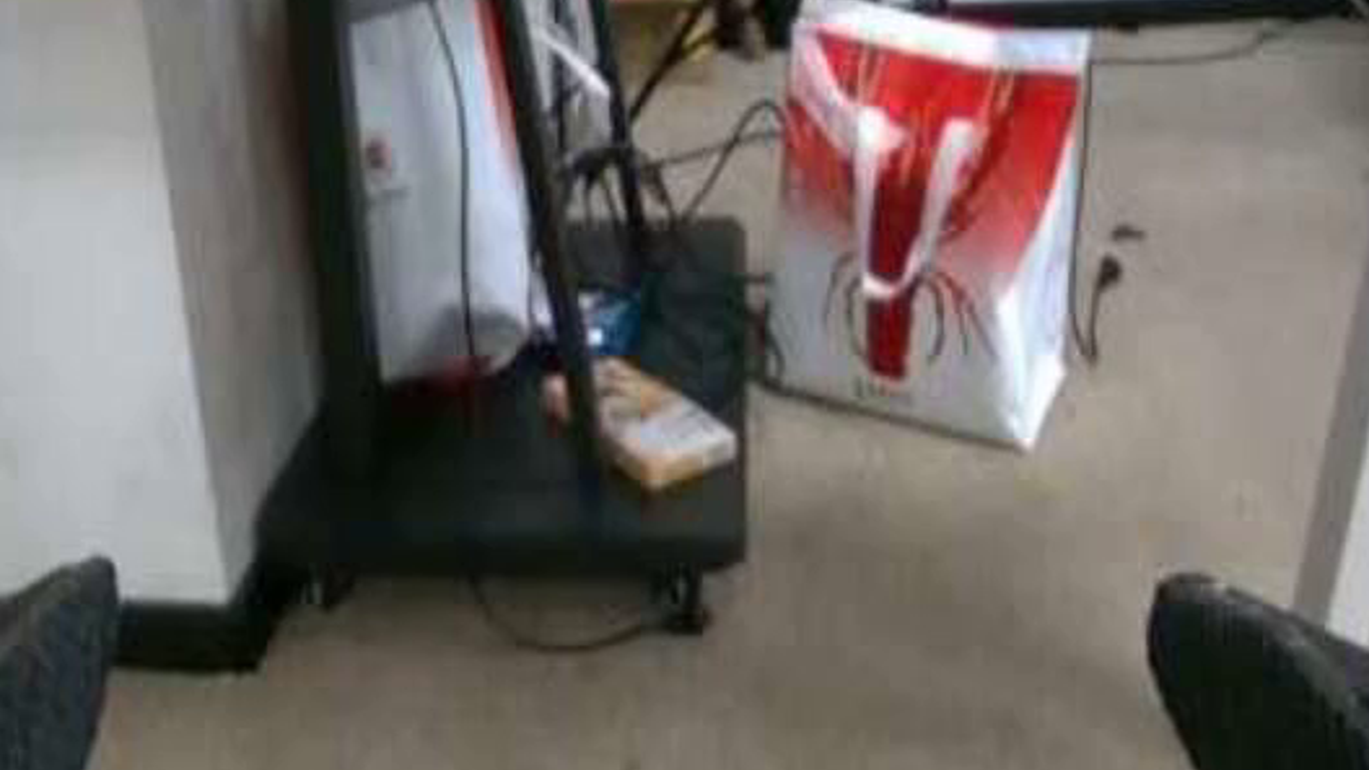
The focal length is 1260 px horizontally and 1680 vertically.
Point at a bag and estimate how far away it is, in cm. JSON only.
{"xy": [926, 247], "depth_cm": 120.9}
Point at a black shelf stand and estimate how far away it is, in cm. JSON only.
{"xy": [408, 480], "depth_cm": 110.8}
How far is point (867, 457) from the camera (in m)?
1.260
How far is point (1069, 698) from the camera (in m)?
0.955
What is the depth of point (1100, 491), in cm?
119.0
